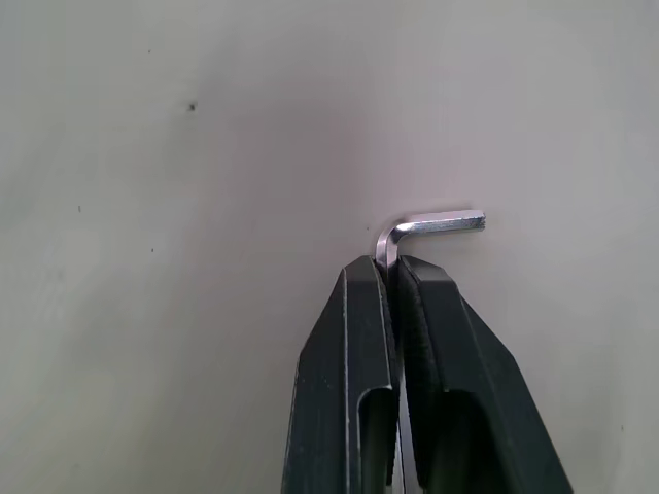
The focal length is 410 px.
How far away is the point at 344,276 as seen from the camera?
86 mm

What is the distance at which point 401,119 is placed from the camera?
10.7cm

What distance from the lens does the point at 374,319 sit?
0.069 meters

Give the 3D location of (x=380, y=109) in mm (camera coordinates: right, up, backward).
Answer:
(14, 36, -108)

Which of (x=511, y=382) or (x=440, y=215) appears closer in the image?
(x=511, y=382)

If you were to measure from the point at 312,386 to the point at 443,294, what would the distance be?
0.094 feet

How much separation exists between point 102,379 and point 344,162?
0.252 feet

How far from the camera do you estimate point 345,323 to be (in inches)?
2.69

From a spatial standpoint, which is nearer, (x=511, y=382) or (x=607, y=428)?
(x=511, y=382)

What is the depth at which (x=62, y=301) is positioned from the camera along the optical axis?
0.310 feet

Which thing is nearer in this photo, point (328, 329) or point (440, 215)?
point (328, 329)

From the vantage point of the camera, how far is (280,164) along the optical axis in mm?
103

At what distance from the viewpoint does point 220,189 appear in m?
0.102

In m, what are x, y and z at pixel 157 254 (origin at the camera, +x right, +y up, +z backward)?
(-0.040, -0.002, -0.097)

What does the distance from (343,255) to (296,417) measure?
0.050 meters

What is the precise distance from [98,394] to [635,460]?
122 mm

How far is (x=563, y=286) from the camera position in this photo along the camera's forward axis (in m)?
0.101

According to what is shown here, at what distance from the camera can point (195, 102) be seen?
0.350 feet

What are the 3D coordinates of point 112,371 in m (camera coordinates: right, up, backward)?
(-0.048, -0.028, -0.092)

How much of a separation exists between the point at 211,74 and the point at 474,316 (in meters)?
0.089

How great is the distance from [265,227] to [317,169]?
0.020m
